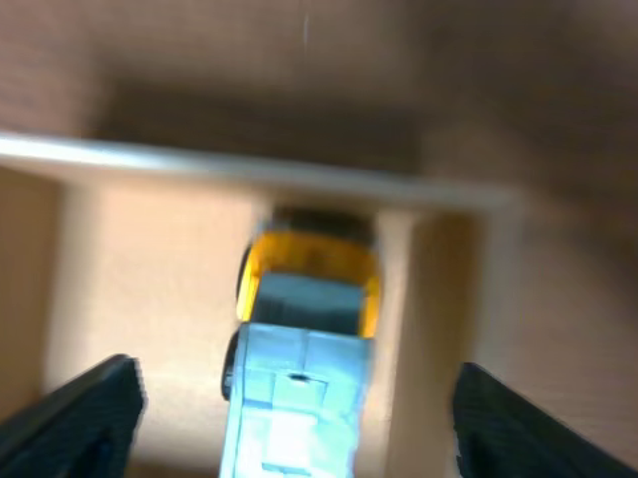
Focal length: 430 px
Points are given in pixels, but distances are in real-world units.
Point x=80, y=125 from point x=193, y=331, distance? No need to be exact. 12 centimeters
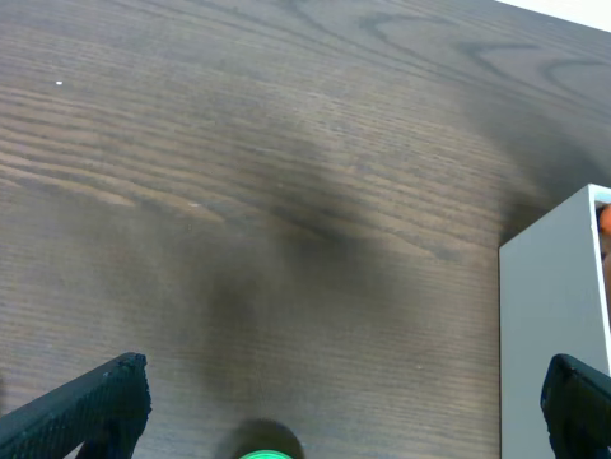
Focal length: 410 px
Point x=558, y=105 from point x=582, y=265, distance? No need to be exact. 27 centimeters
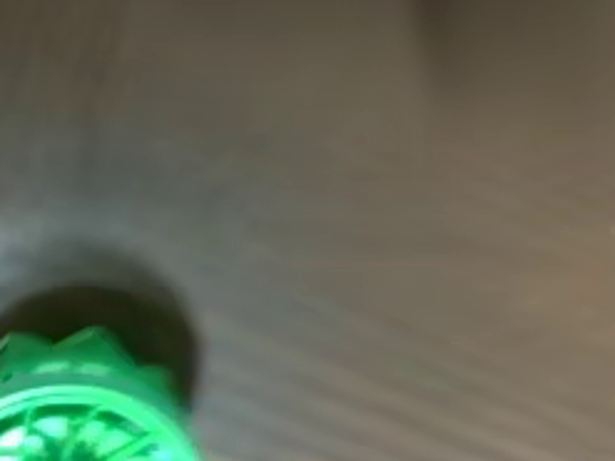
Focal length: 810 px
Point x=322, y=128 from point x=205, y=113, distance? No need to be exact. 2 centimeters
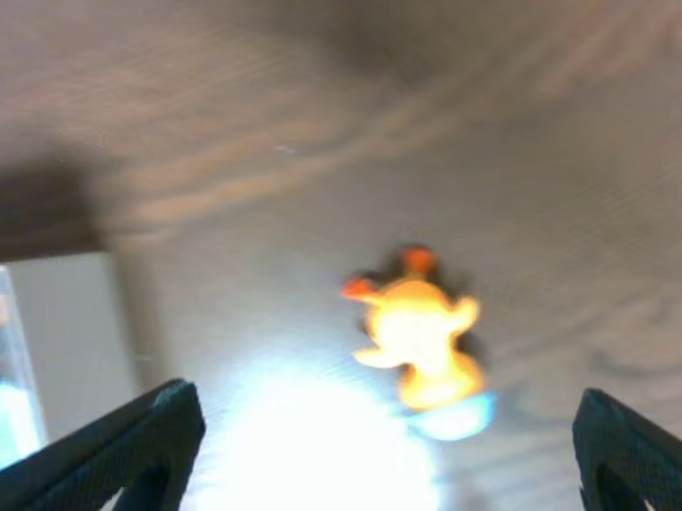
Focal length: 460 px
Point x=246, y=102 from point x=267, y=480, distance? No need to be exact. 26 centimeters
